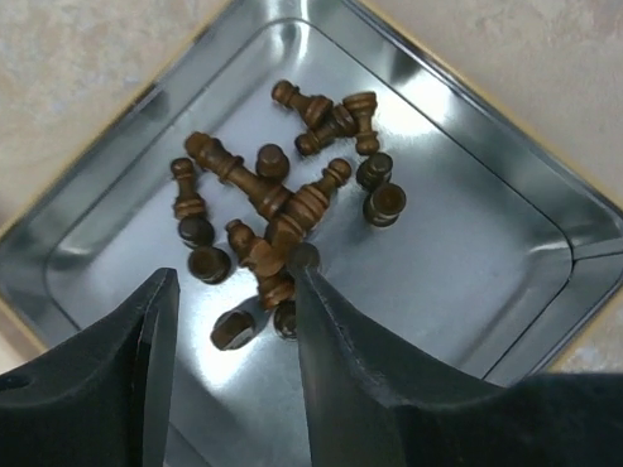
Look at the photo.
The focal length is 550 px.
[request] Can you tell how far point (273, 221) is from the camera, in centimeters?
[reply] Along the camera's viewing axis, point (273, 221) is 23.2 centimeters out.
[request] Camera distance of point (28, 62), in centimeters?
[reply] The depth of point (28, 62) is 26.5 centimeters.
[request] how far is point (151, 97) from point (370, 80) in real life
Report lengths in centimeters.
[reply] A straight line from point (370, 80) to point (151, 97) would be 10.5 centimeters long.
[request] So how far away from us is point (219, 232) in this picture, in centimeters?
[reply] From where the picture was taken, point (219, 232) is about 25.1 centimeters away.
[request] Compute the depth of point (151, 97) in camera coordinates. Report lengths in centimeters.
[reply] Point (151, 97) sits 21.7 centimeters from the camera.
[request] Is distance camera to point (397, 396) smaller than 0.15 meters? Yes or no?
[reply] yes
